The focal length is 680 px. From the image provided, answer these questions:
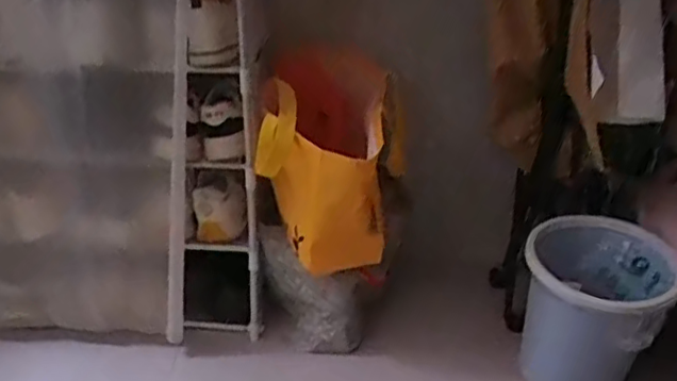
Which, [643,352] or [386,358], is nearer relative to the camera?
[643,352]

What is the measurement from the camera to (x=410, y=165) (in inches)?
43.96

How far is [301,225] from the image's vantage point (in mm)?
1101

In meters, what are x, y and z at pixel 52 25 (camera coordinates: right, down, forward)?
(-0.403, -0.234, 0.956)

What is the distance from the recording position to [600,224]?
1.207m

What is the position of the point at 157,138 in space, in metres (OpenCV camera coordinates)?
(-0.279, -0.079, 1.042)

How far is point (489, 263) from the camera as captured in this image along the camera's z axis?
117.3cm

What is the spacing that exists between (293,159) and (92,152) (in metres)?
0.312

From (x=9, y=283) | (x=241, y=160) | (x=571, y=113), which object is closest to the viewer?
(x=571, y=113)

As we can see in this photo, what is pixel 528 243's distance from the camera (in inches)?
42.33

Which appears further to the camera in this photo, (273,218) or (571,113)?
(273,218)

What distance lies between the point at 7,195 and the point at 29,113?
0.536 ft

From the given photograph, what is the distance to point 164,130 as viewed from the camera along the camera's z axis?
1.034 m

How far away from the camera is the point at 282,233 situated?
45.63 inches

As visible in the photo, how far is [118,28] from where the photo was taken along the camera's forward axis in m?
0.960

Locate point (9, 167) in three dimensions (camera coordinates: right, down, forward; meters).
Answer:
(-0.523, -0.036, 1.076)

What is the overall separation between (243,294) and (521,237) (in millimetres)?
496

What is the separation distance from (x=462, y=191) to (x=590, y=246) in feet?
1.070

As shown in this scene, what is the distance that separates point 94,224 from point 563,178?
78.8 cm

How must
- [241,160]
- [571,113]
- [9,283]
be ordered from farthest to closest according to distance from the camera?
[9,283] → [241,160] → [571,113]

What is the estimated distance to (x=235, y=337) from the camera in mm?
1260

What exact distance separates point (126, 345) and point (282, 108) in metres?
0.508
